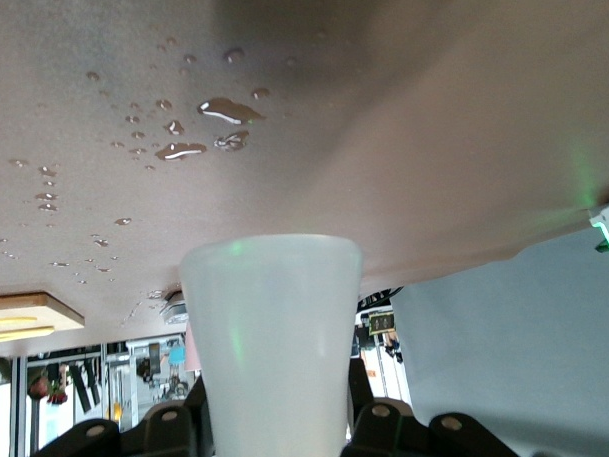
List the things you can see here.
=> A translucent cup, black gripper parts, drops of liquid on a light surface, part of a wooden-edged object, a bluish-grey wall and a cluttered background.
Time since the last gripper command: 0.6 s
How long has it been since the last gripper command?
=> It has been 0.6 s.
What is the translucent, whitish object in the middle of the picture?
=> It looks like a plastic cup.
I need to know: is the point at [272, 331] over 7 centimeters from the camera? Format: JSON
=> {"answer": true}
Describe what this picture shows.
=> An upside-down view shows a translucent whitish cup at a black gripper, with a surface dotted with spilled liquid and a cluttered room behind.
